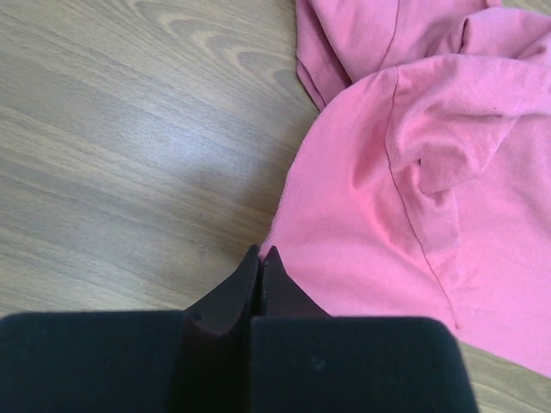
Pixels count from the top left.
From point 405,279, how far is point 238,333? Tell me briefly. In the real scene, point 405,279 and point 238,333 are separated by 0.224 metres, point to point.
From point 525,216, how far is point 488,281? Tell me briefly. In the real scene, point 525,216 and point 488,281 are separated by 0.057 metres, point to point.
From point 257,152, how far is point 510,86? Tell me briefly. In the real scene, point 257,152 and point 510,86 are separated by 0.152 metres, point to point.
